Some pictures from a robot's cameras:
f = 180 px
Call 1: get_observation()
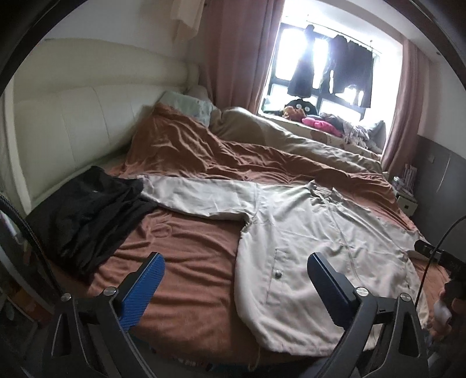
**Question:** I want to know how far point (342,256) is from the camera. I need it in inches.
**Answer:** 16.4 inches

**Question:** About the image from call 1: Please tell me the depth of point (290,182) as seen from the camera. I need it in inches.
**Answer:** 31.5 inches

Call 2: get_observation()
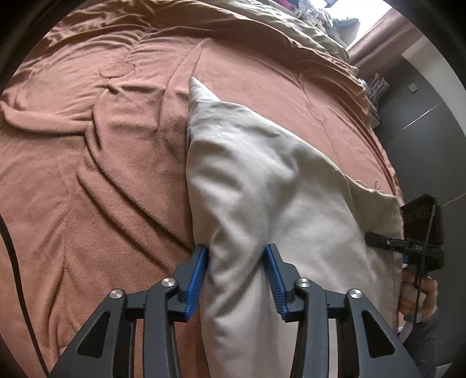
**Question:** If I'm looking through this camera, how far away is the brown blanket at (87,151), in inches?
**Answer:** 4.7 inches

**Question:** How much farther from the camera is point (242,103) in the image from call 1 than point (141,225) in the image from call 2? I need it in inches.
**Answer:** 50.4 inches

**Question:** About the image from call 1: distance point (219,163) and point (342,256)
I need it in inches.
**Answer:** 24.8 inches

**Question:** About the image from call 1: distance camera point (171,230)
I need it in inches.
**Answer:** 15.8 inches

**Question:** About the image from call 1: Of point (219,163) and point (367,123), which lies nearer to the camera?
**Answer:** point (219,163)

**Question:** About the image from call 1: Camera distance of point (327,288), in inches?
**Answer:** 3.3 inches

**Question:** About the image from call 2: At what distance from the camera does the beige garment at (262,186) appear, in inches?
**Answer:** 4.6 inches

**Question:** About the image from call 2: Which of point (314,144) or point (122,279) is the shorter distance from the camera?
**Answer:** point (122,279)

